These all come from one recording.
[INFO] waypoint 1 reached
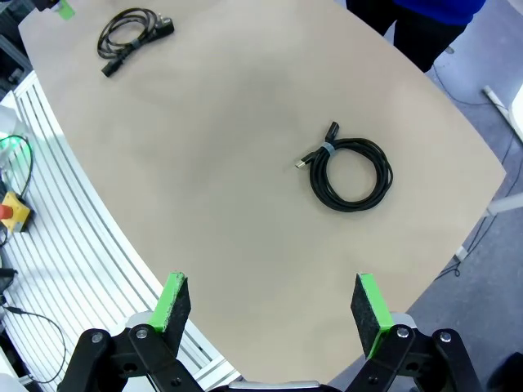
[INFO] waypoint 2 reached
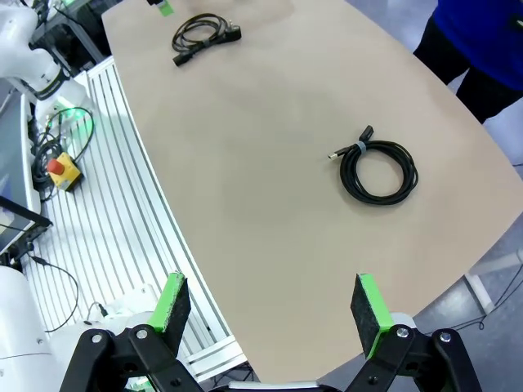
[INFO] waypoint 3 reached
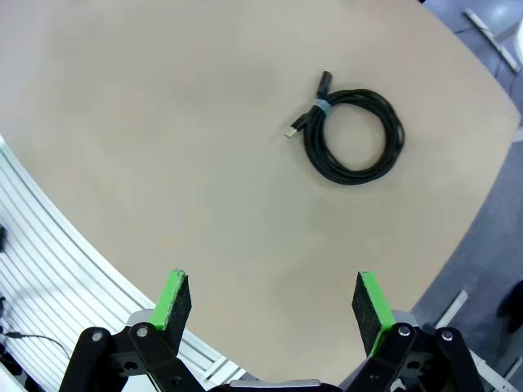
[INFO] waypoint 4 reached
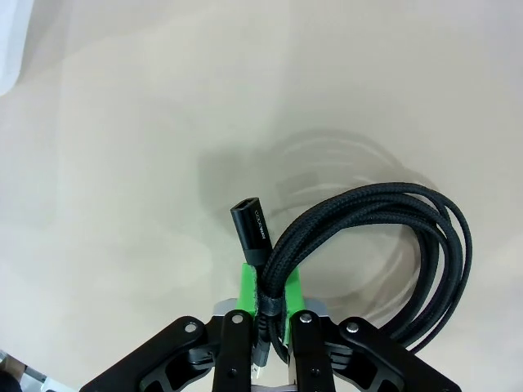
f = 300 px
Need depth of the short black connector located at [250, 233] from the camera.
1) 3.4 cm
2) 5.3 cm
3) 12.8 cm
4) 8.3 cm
3
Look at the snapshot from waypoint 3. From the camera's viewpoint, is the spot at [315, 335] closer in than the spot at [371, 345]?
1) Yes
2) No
2
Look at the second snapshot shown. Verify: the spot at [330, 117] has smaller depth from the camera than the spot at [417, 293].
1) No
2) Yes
1
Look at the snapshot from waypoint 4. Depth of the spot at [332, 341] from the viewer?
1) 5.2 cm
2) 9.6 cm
2
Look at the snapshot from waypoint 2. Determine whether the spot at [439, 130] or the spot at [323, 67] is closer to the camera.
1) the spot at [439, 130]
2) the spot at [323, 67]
1
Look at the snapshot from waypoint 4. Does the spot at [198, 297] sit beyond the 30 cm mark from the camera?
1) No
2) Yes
1
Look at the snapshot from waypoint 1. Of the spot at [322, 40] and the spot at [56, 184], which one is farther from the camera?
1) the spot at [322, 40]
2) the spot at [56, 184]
2
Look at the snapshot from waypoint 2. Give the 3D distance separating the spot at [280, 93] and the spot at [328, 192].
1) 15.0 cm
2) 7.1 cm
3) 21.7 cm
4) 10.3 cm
3
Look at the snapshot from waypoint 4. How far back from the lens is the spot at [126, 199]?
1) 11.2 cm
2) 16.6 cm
2
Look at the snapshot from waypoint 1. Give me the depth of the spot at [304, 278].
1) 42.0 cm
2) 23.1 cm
1
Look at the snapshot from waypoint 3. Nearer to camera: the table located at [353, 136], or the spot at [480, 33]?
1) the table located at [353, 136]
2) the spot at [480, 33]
1
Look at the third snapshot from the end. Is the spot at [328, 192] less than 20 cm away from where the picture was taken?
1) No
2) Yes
1
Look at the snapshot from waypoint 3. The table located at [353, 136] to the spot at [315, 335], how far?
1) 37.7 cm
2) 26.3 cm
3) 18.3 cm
2
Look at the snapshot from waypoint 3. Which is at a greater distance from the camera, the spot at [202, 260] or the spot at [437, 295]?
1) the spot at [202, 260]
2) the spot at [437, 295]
2
